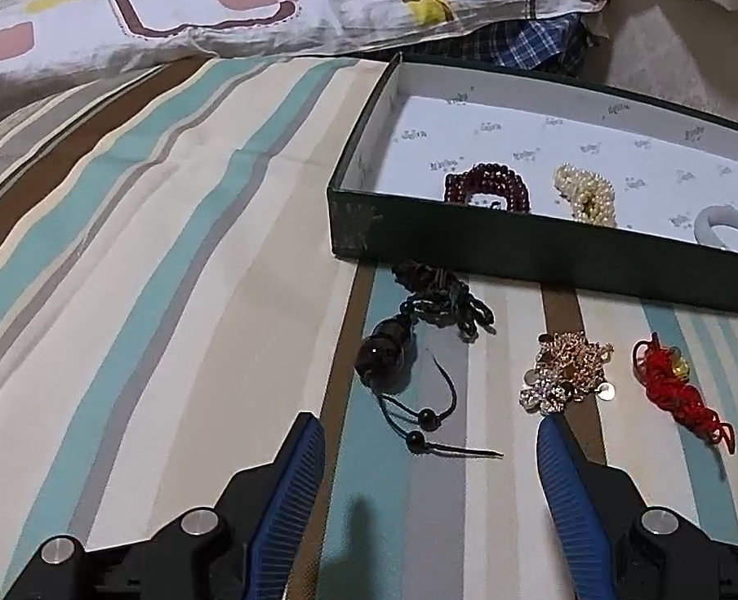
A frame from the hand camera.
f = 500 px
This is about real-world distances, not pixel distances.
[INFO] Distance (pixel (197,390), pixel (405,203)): 4.2 inches
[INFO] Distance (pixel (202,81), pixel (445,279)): 12.9 inches
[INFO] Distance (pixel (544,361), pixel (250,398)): 4.2 inches
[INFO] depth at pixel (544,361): 7.0 inches
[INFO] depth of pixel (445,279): 8.1 inches
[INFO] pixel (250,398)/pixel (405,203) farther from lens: Pixel (405,203)
